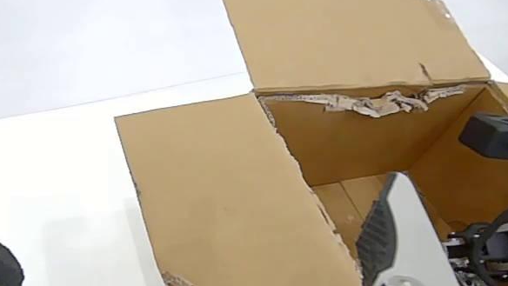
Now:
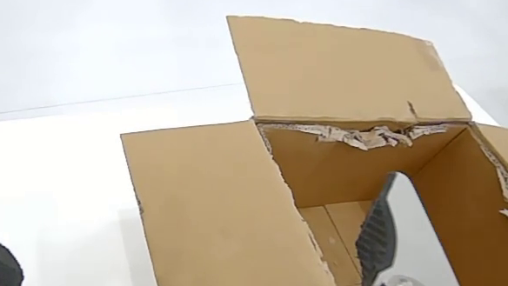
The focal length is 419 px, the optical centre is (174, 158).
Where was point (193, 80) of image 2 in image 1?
[202, 71]
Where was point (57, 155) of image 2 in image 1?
[60, 148]
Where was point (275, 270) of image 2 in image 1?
[283, 246]
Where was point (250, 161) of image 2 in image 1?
[252, 135]
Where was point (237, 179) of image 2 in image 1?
[238, 154]
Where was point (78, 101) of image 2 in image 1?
[88, 100]
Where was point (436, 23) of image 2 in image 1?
out of view
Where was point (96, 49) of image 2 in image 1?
[103, 47]
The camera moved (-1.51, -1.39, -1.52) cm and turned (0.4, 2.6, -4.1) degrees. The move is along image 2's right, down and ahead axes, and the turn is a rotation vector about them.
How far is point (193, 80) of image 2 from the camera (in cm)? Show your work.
Match in image 1: (202, 71)
Lens distortion: small
With the camera's turn undone = (202, 71) rotated by (-0.4, -2.6, 4.1) degrees = (189, 76)
Parallax in x = 189 - 193 = -4 px, too small to triangulate
Depth ≈ 168.5 cm
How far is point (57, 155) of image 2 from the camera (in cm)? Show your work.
Match in image 1: (60, 148)
Lens distortion: small
With the camera's turn undone = (60, 148) rotated by (-0.4, -2.6, 4.1) degrees = (40, 142)
Parallax in x = 40 - 57 = -17 px
Pixels from centre = 40 - 174 = -134 px
Depth = (focal length · move right - pixels from centre · move ahead) / parallax = (419 · (-1.51) - (-134) · (-1.52)) / (-17) = (-632.69 - 203.68) / (-17) = -836.37 / (-17) = 49.2 cm
